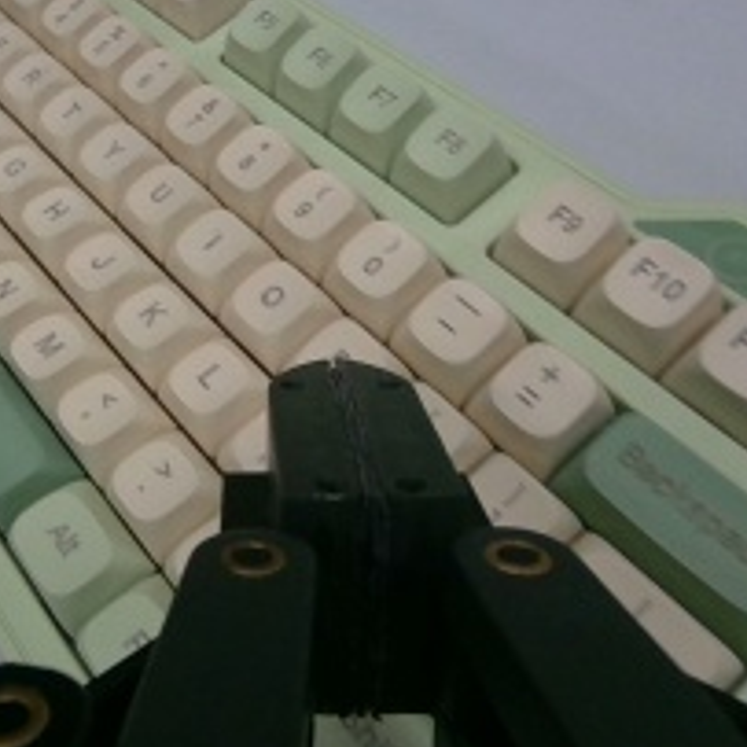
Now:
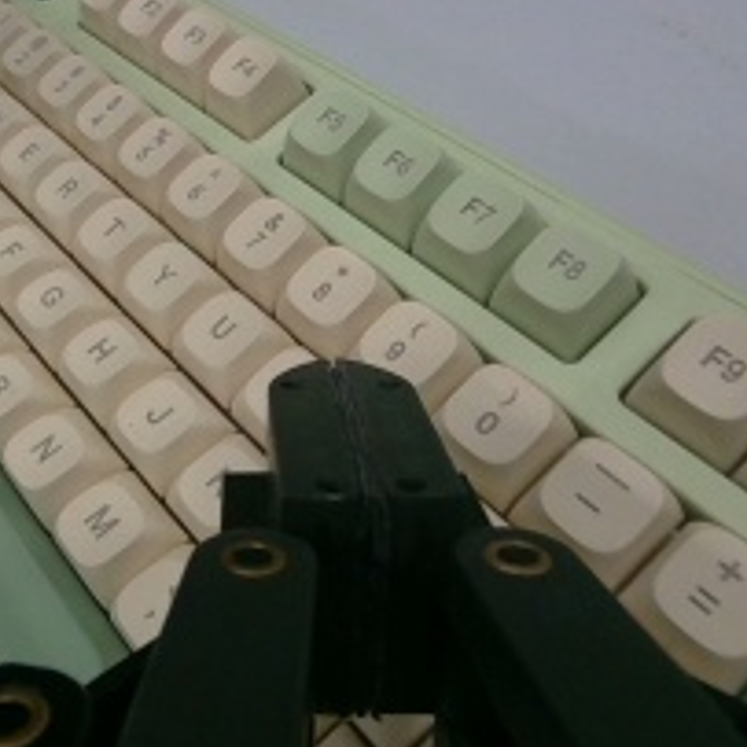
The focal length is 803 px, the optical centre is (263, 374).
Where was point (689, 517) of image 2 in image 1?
[529, 340]
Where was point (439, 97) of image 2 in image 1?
[376, 18]
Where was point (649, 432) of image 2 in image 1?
[507, 279]
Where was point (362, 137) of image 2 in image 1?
[289, 36]
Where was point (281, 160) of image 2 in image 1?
[223, 57]
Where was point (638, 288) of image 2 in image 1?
[510, 166]
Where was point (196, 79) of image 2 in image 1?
out of view
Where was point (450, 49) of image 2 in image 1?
out of view
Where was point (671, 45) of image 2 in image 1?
out of view
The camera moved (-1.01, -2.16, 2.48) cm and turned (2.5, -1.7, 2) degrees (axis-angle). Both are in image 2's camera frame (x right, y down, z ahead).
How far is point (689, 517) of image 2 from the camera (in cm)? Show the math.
Same point in image 1: (529, 340)
Lens distortion: small
Corrected for the turn = (529, 340) rotated by (-2.5, 1.7, -2) degrees = (555, 365)
Shift in y = 365 - 517 = -152 px
Pixels from centre = 365 - 374 = -9 px
Depth = (focal length * move down - pixels from centre * move ahead) / shift = (803 * (-2.16) - (-9) * 2.48) / (-152) = (-1734.48 - (-22.32)) / (-152) = -1712.16 / (-152) = 11.3 cm
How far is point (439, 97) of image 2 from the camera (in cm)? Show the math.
Same point in image 1: (376, 18)
Lens distortion: small
Corrected for the turn = (376, 18) rotated by (-2.5, 1.7, -2) degrees = (386, 54)
Shift in x = 386 - 439 = -53 px
Pixels from centre = 386 - 263 = 123 px
Depth = (focal length * move right - pixels from centre * move ahead) / shift = (803 * (-1.01) - 123 * 2.48) / (-53) = (-811.03 - 305.04) / (-53) = -1116.07 / (-53) = 21.1 cm
